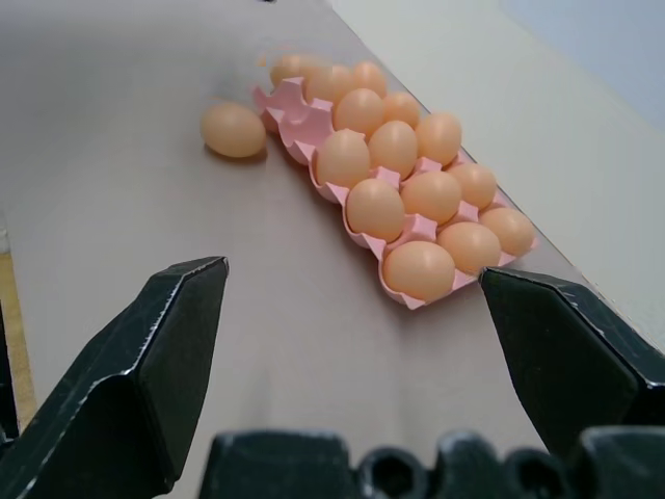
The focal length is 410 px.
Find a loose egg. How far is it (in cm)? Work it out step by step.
Position in the image: (235, 130)
Edge pixels: (201, 130), (265, 130)
Apparent size = 265 − 201 = 64 px
Real size ≈ 4.8 cm
Distance = focal length × real size ÷ apparent size = 410 × 4.8 ÷ 64 = 30.8 cm
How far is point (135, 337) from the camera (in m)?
0.061
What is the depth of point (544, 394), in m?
0.076
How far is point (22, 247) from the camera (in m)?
0.241
